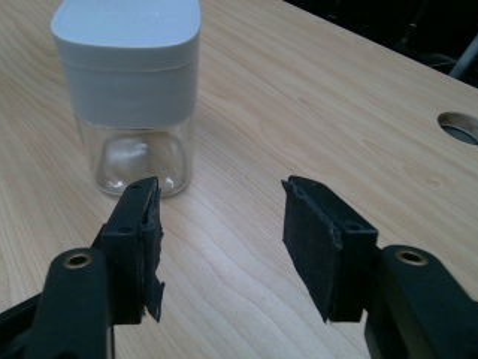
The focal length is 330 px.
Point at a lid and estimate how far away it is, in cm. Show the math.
Position in the image: (135, 35)
Opposite edges: (54, 35), (197, 35)
Size in the image = 197 - 54 = 143 px
True size ≈ 6.6 cm
Depth = focal length · true size / size in the image = 330 · 6.6 / 143 = 15.2 cm
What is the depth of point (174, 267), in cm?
20.1
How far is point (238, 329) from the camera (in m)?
0.178
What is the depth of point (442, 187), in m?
0.257
